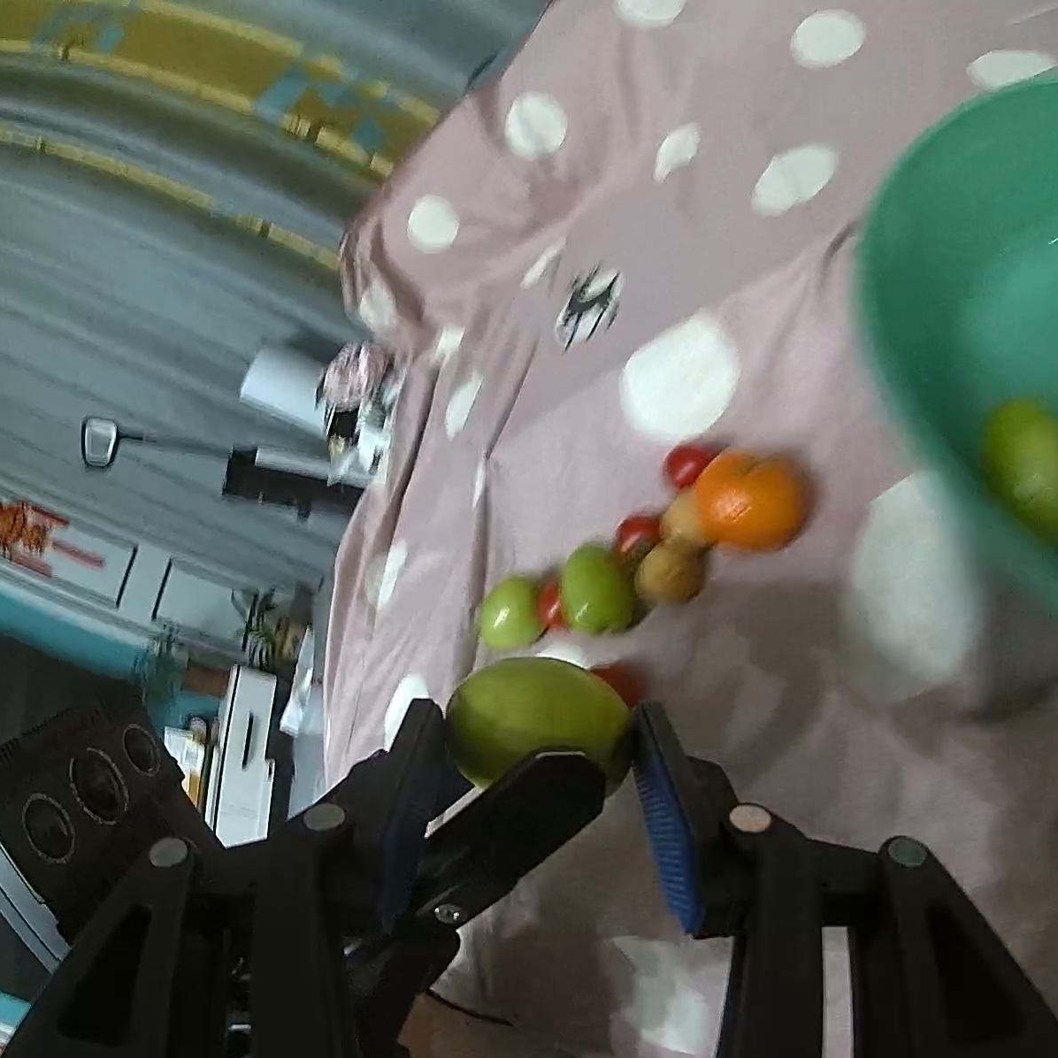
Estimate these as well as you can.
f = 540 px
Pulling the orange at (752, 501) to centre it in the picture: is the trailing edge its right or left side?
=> right
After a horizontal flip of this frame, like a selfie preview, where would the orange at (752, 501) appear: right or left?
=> left
